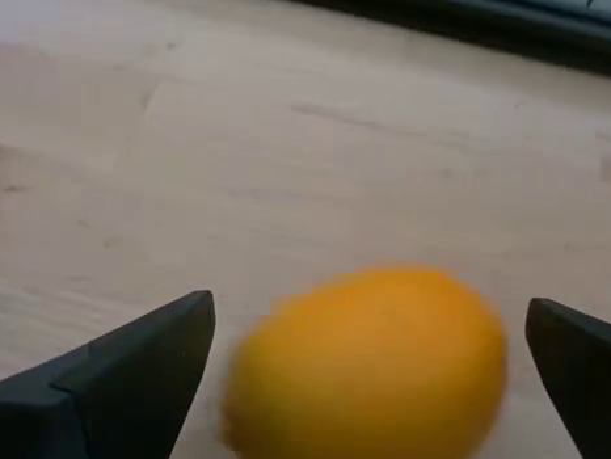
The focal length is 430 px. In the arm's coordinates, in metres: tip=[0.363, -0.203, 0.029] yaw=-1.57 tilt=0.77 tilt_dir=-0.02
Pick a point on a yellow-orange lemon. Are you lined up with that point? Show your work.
Yellow-orange lemon: pixel (366, 367)
Spot straight below the gripper: (374, 314)
Offset right in the picture ≈ -0.003 m
Offset up in the picture ≈ -0.014 m
Picture right, in the arm's axes = (cos(yaw), sin(yaw)) = (cos(-1.57), sin(-1.57)) = (0.001, -1.000)
Picture up, in the arm's axes = (-sin(yaw), cos(yaw)) = (1.000, 0.001)
Move = offset right × picture right + offset up × picture up = -0.003 × (0.001, -1.000) + (-0.014) × (1.000, 0.001) = (-0.014, 0.003) m
Target = tip + move = (0.363, -0.203) + (-0.014, 0.003) = (0.349, -0.200) m
Length of the move = √((-0.014)² + 0.003²) = 0.014 m
Lined up (within 0.02 m)? 0.014 < 0.02, so yes
